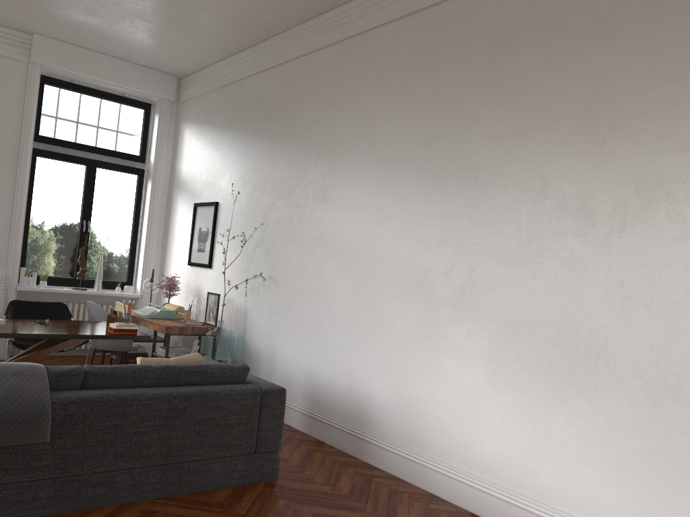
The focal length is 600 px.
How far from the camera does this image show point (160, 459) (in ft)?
12.0

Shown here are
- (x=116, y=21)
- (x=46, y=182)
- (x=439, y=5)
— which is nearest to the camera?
(x=439, y=5)

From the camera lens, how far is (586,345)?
3471mm

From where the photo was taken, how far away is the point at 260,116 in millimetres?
6661

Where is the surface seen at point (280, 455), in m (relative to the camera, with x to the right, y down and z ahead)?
(-0.51, 1.46, 4.73)

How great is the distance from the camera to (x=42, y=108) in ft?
25.3

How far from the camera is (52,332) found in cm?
494

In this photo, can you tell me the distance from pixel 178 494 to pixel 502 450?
207 cm

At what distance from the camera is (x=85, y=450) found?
3372mm

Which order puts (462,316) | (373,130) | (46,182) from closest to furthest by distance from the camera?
(462,316) → (373,130) → (46,182)

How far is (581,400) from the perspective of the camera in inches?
136

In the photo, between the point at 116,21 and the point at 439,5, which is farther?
the point at 116,21

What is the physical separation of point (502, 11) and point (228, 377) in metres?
3.16

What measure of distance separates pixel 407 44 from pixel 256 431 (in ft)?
10.7

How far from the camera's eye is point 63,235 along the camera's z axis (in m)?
7.94

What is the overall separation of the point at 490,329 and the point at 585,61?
178cm

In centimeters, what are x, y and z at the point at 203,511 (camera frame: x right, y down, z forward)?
(-84, 142, 352)

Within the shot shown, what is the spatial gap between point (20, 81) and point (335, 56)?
4.19m

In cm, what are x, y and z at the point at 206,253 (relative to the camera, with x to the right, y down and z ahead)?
(-171, -22, 738)

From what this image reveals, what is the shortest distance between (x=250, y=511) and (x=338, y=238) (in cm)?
254

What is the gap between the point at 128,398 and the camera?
352 centimetres

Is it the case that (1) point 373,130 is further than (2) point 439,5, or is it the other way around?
(1) point 373,130

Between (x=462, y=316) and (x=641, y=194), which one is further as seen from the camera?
(x=462, y=316)
